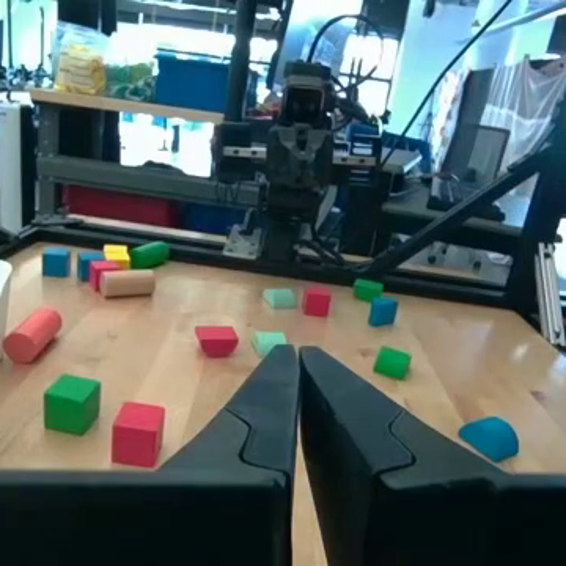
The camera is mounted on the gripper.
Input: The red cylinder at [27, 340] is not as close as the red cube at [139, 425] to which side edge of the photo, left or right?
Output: right
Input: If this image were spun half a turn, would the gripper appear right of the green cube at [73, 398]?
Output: no
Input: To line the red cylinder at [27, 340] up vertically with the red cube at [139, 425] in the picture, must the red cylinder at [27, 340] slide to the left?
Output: no
